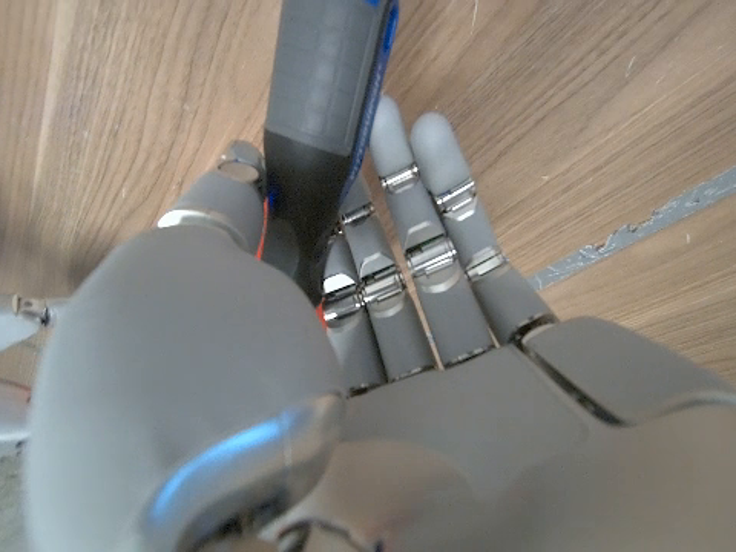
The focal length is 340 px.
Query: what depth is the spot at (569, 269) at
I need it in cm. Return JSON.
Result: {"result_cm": 27.9}
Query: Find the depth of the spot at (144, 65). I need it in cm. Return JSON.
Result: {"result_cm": 22.1}
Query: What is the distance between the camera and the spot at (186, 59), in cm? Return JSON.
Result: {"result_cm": 21.5}
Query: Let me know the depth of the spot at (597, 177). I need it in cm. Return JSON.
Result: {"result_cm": 22.7}
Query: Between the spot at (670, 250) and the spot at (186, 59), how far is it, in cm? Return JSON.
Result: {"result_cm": 35.6}
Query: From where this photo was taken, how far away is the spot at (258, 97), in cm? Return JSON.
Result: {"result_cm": 22.4}
